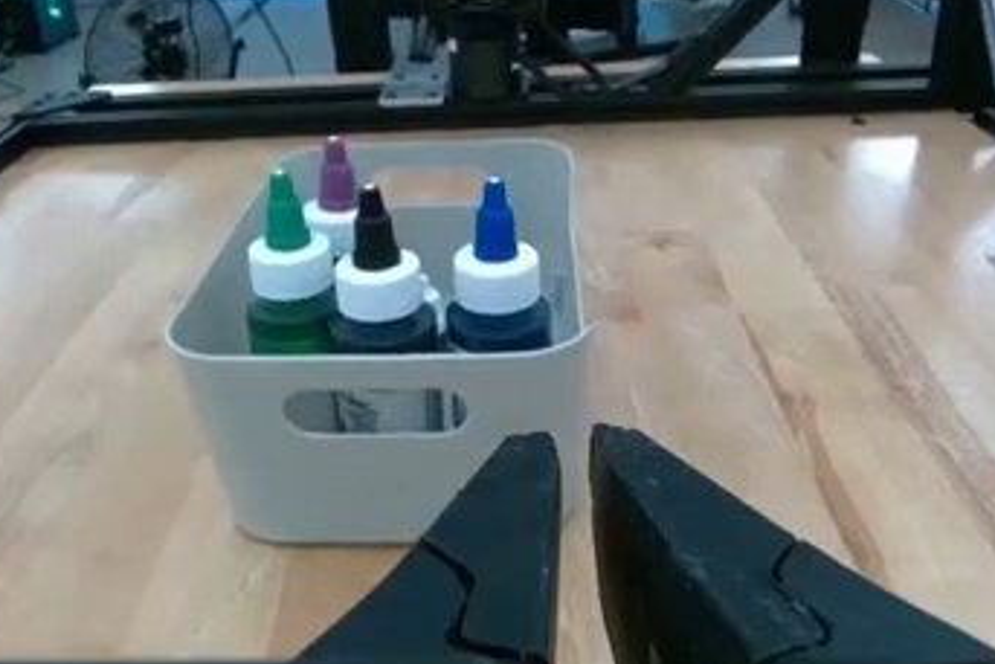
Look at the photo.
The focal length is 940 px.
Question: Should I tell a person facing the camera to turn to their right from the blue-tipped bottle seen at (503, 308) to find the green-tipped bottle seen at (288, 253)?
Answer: yes

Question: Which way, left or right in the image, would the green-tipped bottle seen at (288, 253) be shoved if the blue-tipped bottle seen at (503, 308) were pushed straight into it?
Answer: left

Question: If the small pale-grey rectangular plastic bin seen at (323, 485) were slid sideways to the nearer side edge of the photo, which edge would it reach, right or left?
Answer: left

